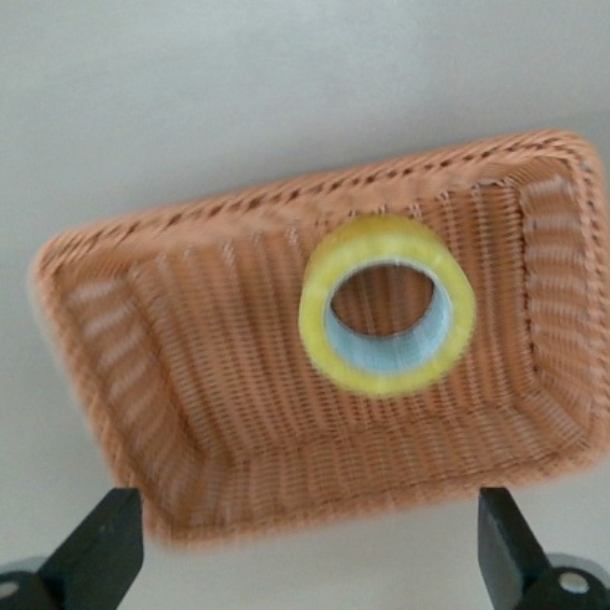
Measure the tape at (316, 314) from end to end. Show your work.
True size ≈ 11.9 cm
Endpoints: (327, 235), (435, 380)
Apparent size = sqrt((435 - 327)^2 + (380 - 235)^2) = 181 px
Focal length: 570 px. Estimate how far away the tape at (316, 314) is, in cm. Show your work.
Distance = focal length * true size / apparent size = 570 * 11.9 / 181 = 37.5 cm
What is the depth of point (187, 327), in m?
0.41
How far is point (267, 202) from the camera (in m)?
0.33
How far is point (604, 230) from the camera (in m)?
0.34
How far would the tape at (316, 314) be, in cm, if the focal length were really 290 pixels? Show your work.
Distance = focal length * true size / apparent size = 290 * 11.9 / 181 = 19.1 cm
